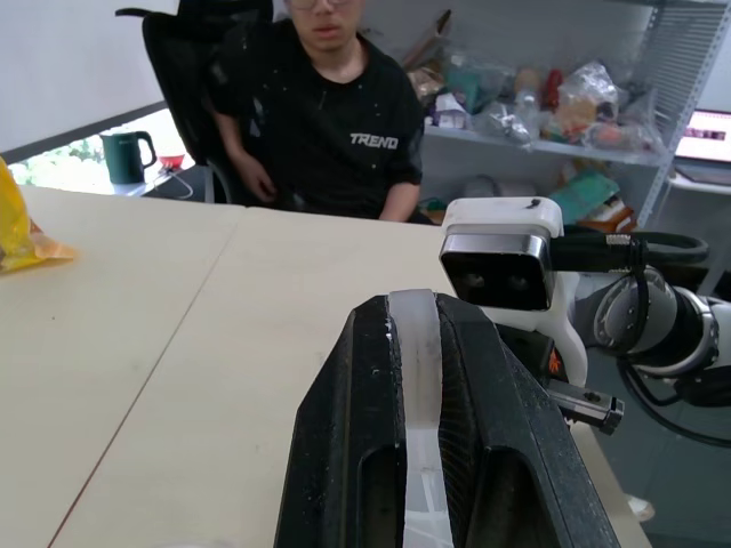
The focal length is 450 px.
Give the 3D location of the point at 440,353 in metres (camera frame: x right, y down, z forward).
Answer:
(0.014, 0.014, 0.084)

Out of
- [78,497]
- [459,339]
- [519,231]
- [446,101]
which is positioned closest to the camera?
[459,339]

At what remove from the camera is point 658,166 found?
55.84 inches

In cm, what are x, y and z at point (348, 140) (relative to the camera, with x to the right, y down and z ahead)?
(-3.2, -29.9, 98.7)

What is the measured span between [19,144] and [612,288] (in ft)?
3.657

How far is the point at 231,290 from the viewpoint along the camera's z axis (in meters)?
0.496

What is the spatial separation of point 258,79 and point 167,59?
0.194 metres

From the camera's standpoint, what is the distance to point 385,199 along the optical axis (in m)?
1.072

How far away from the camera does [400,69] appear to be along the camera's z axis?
1016 millimetres

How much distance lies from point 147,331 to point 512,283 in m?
0.362

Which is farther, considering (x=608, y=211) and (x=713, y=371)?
(x=608, y=211)

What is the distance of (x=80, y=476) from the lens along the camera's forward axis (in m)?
0.295

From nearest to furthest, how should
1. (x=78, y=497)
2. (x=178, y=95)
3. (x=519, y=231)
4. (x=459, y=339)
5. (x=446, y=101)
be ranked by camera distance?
(x=459, y=339)
(x=519, y=231)
(x=78, y=497)
(x=178, y=95)
(x=446, y=101)

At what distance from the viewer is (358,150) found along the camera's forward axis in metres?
0.996

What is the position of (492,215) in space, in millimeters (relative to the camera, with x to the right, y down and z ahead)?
(51, -24, 176)

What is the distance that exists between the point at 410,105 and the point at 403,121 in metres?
0.043

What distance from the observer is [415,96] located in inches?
40.56

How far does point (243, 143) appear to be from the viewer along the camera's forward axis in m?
1.047

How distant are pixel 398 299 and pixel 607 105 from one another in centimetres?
157.4

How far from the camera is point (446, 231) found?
18.6 cm

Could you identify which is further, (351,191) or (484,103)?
(484,103)

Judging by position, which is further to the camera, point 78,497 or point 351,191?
point 351,191

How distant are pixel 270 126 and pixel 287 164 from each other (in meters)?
0.091
